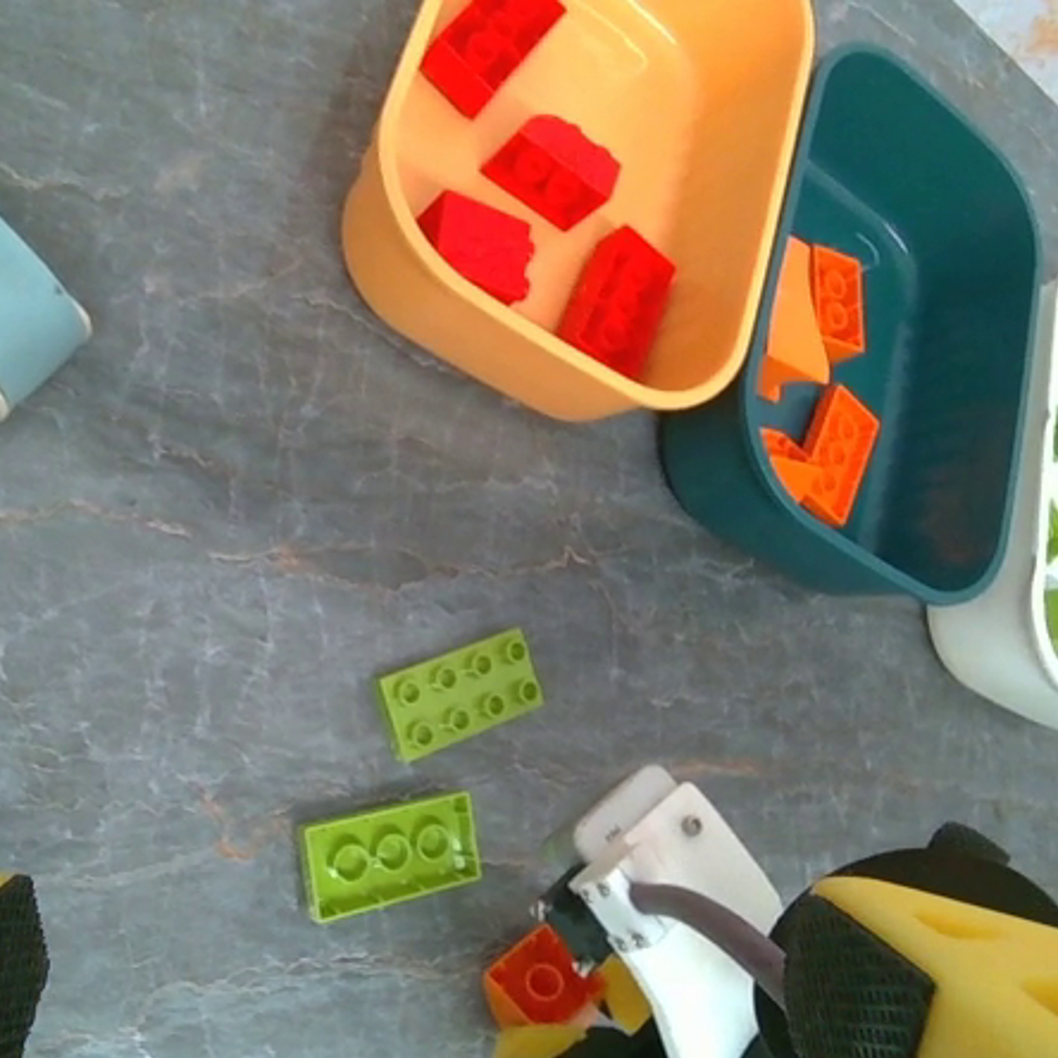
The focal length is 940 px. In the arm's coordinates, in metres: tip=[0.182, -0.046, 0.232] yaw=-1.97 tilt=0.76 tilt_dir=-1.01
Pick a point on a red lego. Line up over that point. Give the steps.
Red lego: at (618, 299)
Spot straight below the gripper: (80, 781)
Offset right in the picture ≈ 0.204 m
Offset up in the picture ≈ 0.190 m
Picture right, in the arm's axes = (cos(yaw), sin(yaw)) = (cos(-1.97), sin(-1.97)) = (-0.389, -0.921)
Picture up, in the arm's axes = (-sin(yaw), cos(yaw)) = (0.921, -0.389)
Move = offset right × picture right + offset up × picture up = 0.204 × (-0.389, -0.921) + 0.190 × (0.921, -0.389) = (0.096, -0.262) m
New position = tip + move = (0.182, -0.046) + (0.096, -0.262) = (0.278, -0.308) m
Distance to move = √(0.096² + (-0.262)²) = 0.279 m
Lined up already (within 0.02 m)? 0.279 ≥ 0.02, so no
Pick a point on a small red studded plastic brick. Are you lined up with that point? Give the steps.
Small red studded plastic brick: at (561, 172)
Spot straight below the gripper: (80, 781)
Offset right in the picture ≈ 0.174 m
Offset up in the picture ≈ 0.236 m
Picture right, in the arm's axes = (cos(yaw), sin(yaw)) = (cos(-1.97), sin(-1.97)) = (-0.389, -0.921)
Picture up, in the arm's axes = (-sin(yaw), cos(yaw)) = (0.921, -0.389)
Move = offset right × picture right + offset up × picture up = 0.174 × (-0.389, -0.921) + 0.236 × (0.921, -0.389) = (0.150, -0.252) m
New position = tip + move = (0.182, -0.046) + (0.150, -0.252) = (0.332, -0.298) m
Distance to move = √(0.150² + (-0.252)²) = 0.293 m
Lined up (within 0.02 m)? 0.293 ≥ 0.02, so no
